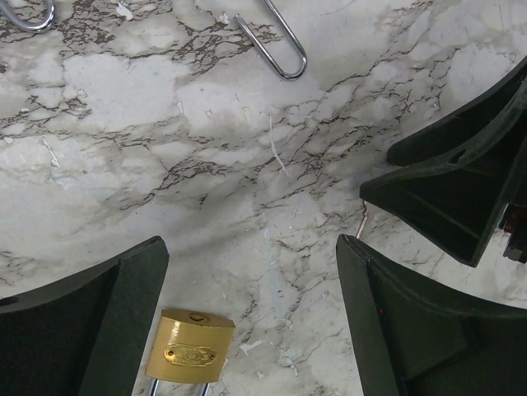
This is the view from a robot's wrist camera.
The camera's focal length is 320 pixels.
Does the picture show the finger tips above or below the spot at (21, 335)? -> above
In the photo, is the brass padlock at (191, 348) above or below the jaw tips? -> below
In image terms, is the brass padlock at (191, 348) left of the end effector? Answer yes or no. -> yes
